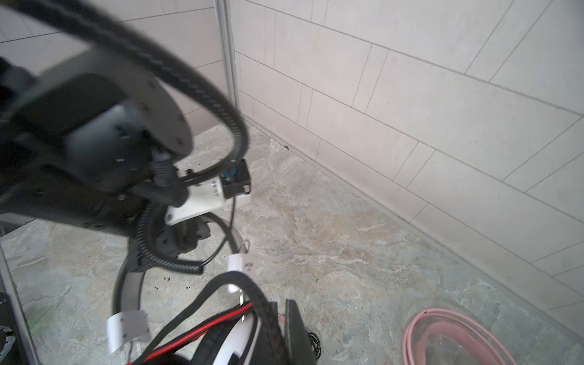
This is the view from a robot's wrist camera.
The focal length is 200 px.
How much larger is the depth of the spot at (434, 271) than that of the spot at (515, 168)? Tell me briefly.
Something like 11.5 cm.
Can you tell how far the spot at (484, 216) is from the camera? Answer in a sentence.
I'd estimate 45.0 cm.
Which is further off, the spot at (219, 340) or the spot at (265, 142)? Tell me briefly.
The spot at (265, 142), by depth.
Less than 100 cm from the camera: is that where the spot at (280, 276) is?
yes
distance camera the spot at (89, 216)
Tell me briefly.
Close to 15.8 cm.
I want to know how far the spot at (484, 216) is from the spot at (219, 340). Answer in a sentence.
I get 57.2 cm.
